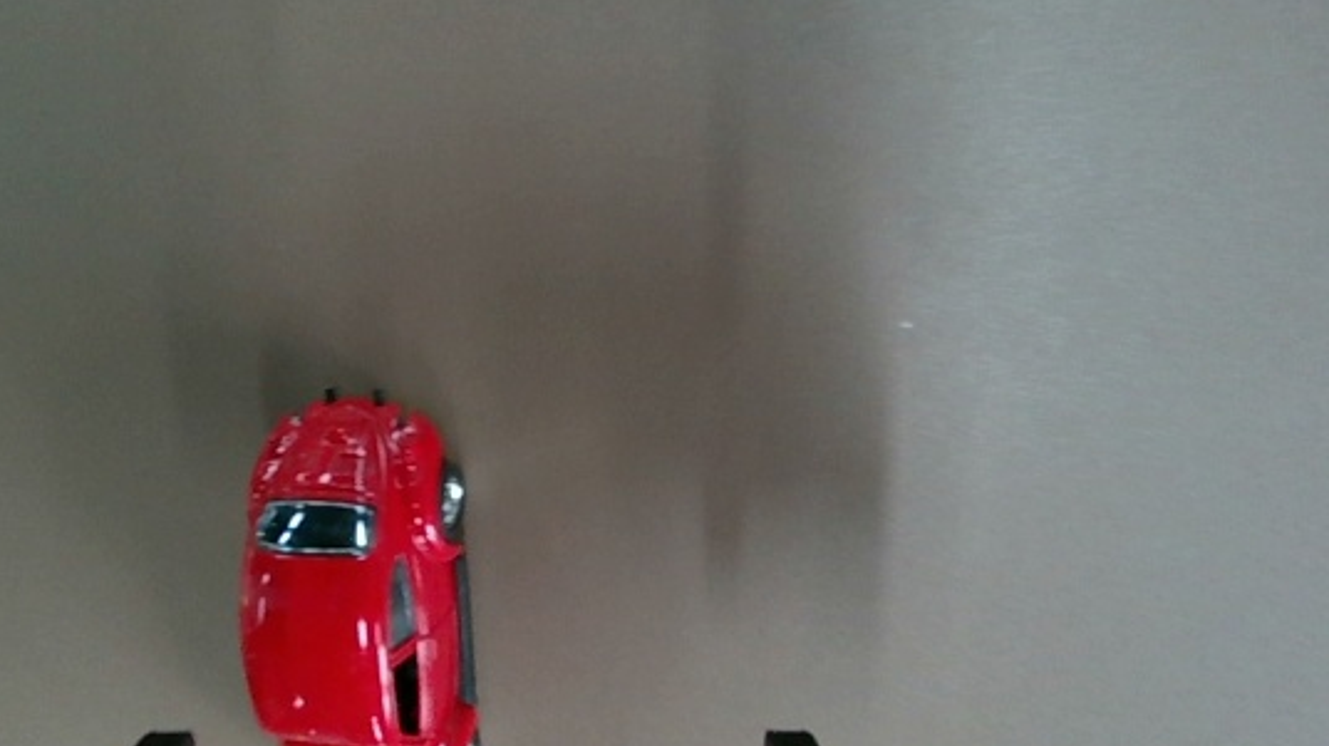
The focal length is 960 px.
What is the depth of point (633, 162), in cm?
19.0
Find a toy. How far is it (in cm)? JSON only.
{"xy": [358, 618], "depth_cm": 19.4}
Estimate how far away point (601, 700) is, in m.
0.224
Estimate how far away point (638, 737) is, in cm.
22.4
